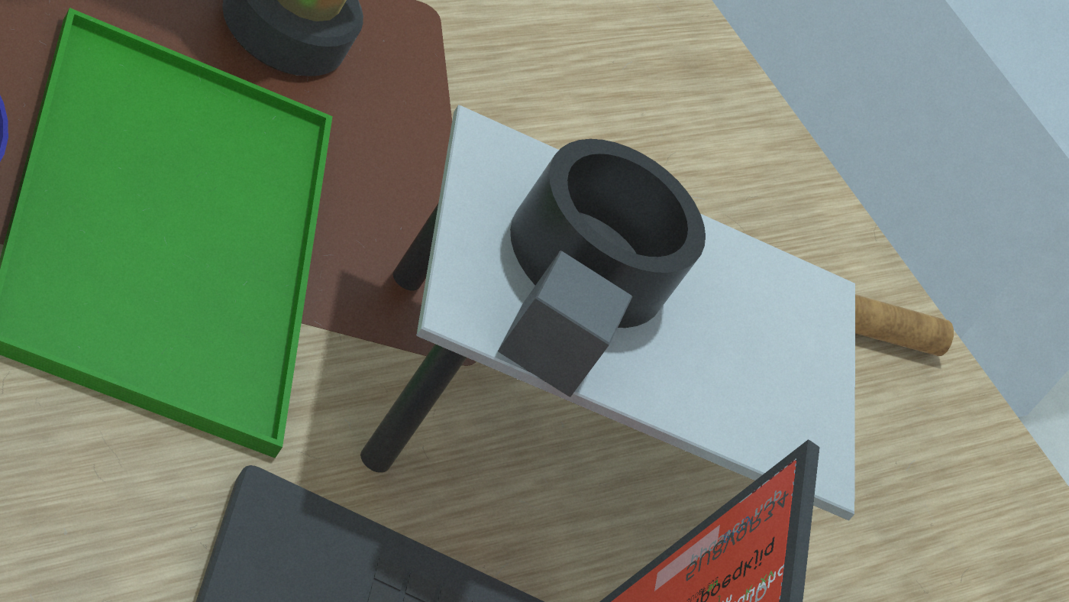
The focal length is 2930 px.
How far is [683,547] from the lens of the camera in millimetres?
1571

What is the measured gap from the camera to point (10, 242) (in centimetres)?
161.8

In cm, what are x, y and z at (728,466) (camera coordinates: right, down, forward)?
(10.6, 9.1, 160.8)

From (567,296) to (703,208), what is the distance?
415 millimetres

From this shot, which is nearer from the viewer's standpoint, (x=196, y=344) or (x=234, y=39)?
(x=196, y=344)

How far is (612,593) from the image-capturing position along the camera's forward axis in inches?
63.58

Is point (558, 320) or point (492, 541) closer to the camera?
point (558, 320)

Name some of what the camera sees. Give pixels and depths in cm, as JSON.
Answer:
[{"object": "block", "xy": [565, 324], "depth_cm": 154.8}]

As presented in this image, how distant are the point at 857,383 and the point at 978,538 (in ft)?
0.424

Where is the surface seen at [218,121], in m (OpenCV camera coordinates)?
(-0.191, -0.109, 1.778)

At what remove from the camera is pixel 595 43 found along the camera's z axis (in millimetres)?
2023

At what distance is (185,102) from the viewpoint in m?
1.775

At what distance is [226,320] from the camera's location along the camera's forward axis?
65.67 inches

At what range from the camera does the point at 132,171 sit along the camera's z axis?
171.3 centimetres

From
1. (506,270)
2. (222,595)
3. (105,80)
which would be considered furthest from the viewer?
(105,80)

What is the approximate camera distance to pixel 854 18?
116.62 inches

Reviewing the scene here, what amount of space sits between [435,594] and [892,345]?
0.484 meters

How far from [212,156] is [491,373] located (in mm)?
211
